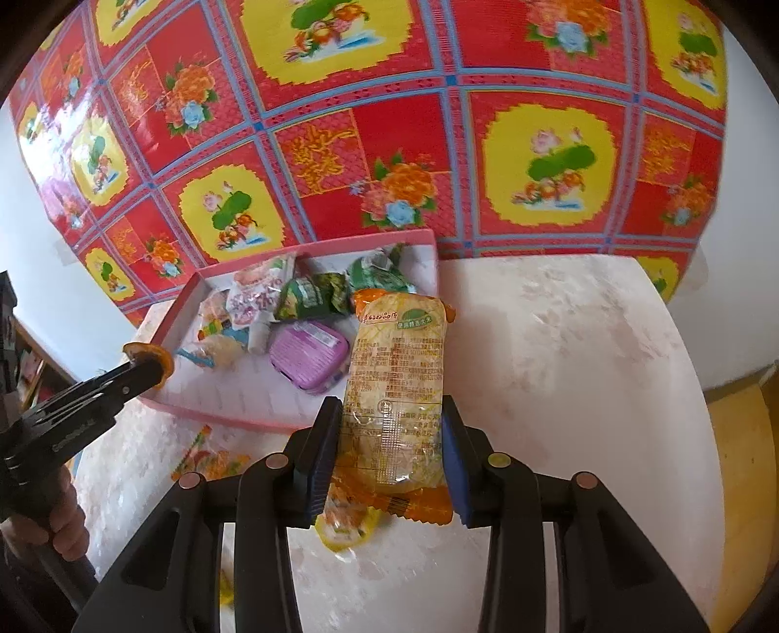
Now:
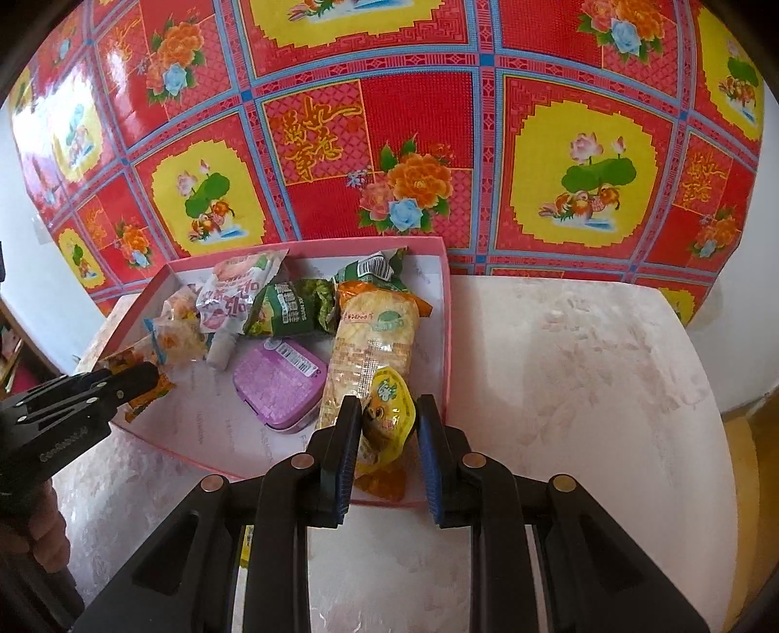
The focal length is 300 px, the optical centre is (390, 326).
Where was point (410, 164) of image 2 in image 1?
[399, 172]
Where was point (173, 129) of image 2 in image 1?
[196, 157]
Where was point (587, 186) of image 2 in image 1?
[551, 174]
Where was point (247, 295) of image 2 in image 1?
[273, 289]
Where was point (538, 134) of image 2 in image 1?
[502, 135]
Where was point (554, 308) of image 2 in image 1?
[532, 280]
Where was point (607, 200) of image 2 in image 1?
[572, 183]
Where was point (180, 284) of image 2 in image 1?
[211, 288]
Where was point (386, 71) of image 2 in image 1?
[371, 99]
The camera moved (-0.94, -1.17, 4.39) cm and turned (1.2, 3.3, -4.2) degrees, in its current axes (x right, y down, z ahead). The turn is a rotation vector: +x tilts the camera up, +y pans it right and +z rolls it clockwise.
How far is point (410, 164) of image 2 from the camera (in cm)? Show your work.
In image 1: (399, 172)
Lens distortion: too large to triangulate
Estimated depth ≈ 16.9 cm
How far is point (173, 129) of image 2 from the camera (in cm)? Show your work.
In image 1: (196, 157)
Lens distortion: too large to triangulate
Estimated depth ≈ 14.3 cm
